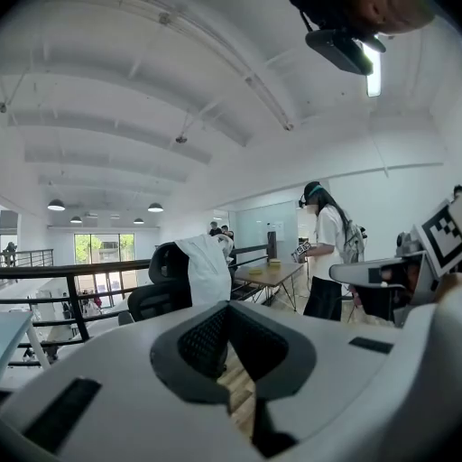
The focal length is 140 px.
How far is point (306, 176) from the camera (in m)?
2.424
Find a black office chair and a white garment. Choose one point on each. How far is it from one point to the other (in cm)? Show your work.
Black office chair: pixel (159, 295), depth: about 47.1 cm
White garment: pixel (205, 268), depth: about 44.1 cm
Difference across the image: about 22.9 cm
Depth difference = 47.1 - 44.1 = 3.0 cm
Straight-line distance = sqrt(difference across the image^2 + depth difference^2) = sqrt(22.9^2 + 3.0^2) = 23.1 cm
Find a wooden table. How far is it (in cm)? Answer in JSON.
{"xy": [278, 270], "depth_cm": 181.3}
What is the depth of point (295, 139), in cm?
251.7
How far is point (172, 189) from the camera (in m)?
5.962
